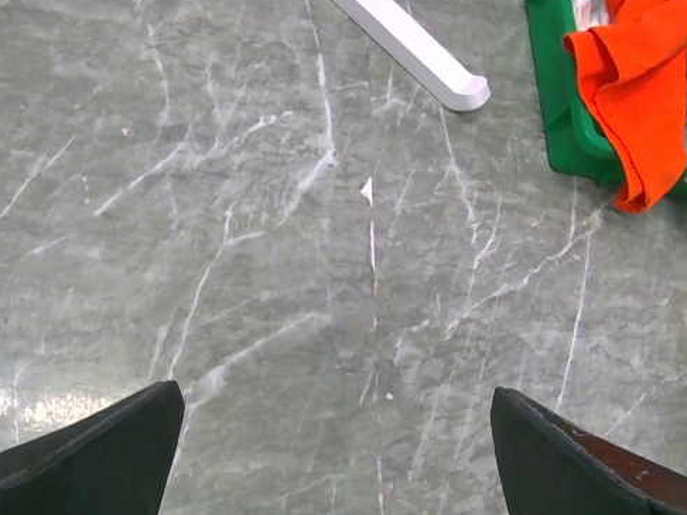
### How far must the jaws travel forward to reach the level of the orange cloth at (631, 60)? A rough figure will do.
The orange cloth at (631, 60): 0.37 m.

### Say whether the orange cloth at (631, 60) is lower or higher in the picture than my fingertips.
In the picture, the orange cloth at (631, 60) appears higher than the fingertips.

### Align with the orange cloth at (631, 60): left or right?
I'd say right.

